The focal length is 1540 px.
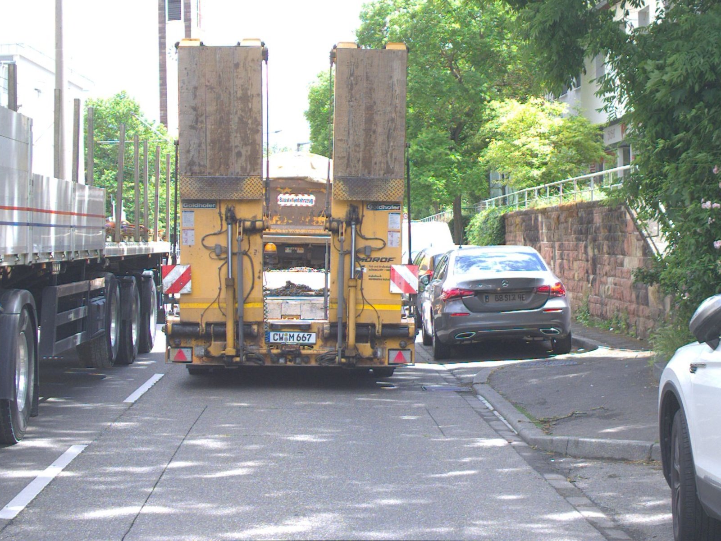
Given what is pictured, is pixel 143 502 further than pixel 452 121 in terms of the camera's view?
No

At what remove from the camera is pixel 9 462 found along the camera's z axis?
1070 cm

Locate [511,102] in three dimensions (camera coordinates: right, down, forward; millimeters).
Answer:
(4043, -4487, 41524)

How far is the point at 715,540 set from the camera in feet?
23.6

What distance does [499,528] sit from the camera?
8404 mm

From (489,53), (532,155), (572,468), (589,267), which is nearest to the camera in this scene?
(572,468)

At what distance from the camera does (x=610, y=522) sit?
8.67 meters

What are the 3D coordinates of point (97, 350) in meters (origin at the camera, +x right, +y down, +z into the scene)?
(-2.87, 0.87, 16.80)

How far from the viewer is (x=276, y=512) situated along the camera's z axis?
29.2ft

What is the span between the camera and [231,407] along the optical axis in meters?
14.4

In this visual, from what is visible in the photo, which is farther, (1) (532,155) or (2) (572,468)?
(1) (532,155)

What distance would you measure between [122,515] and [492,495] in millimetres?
2292

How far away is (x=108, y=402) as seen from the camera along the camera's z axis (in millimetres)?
14614

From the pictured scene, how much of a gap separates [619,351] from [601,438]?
7874mm

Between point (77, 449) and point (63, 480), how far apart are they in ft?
4.50

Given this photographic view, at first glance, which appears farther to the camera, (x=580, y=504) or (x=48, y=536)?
(x=580, y=504)

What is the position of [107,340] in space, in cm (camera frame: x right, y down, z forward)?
(-255, 70, 1553)

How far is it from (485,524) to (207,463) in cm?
282

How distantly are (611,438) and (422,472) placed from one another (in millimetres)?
1587

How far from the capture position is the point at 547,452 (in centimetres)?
1141

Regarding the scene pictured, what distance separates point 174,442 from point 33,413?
42.9 inches

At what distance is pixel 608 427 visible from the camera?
1212 centimetres

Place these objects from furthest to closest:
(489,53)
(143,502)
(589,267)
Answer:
(489,53), (589,267), (143,502)
